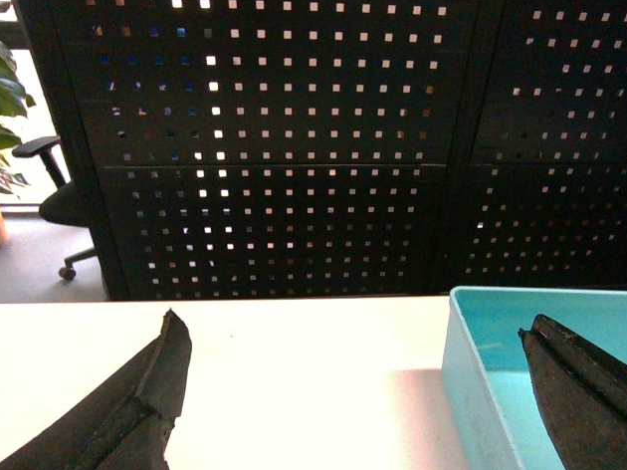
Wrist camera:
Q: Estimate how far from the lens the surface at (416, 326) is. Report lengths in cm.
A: About 48.0 cm.
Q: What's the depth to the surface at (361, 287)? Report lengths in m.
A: The depth is 0.832 m.
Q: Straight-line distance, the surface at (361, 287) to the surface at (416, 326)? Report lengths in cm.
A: Best guess: 35.3 cm.
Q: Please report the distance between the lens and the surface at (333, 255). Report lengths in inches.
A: Somewhere near 31.1 in.
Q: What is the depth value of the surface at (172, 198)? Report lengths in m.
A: The depth is 0.701 m.
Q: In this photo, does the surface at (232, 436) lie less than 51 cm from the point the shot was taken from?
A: Yes
